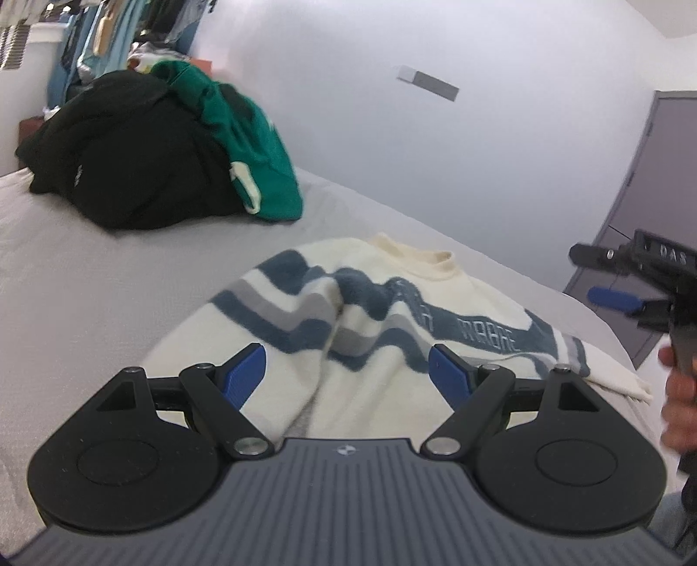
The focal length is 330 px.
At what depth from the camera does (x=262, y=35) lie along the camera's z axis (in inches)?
64.78

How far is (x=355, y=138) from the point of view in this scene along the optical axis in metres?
1.791

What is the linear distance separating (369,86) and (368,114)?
176 mm

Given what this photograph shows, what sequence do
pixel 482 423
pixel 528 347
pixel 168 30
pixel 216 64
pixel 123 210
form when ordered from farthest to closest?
1. pixel 216 64
2. pixel 168 30
3. pixel 528 347
4. pixel 123 210
5. pixel 482 423

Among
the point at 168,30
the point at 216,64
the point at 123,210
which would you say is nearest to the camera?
the point at 123,210

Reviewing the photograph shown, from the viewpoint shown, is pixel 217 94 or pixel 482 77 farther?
pixel 482 77

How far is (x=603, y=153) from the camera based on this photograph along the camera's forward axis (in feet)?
4.690

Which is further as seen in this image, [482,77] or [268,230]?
[482,77]

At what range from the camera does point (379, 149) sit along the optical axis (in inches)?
70.30

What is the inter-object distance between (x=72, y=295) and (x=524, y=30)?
2222 millimetres

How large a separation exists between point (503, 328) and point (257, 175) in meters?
0.556

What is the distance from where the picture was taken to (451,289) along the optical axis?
64.1 cm

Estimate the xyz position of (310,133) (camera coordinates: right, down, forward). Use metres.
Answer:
(-0.239, -0.855, 1.831)

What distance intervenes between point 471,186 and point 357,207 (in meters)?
1.108

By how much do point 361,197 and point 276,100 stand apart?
1.248m

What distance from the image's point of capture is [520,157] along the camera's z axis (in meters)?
1.606

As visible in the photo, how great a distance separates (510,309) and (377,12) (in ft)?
6.007

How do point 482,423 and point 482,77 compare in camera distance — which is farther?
point 482,77

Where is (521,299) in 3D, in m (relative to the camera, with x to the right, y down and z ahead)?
(0.439, 0.060, 0.757)

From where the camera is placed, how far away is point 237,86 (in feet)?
5.913

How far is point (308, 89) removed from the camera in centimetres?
173.4

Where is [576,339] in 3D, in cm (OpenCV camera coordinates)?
(55.0, 15.6, 64.7)

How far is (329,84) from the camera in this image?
1.701 metres
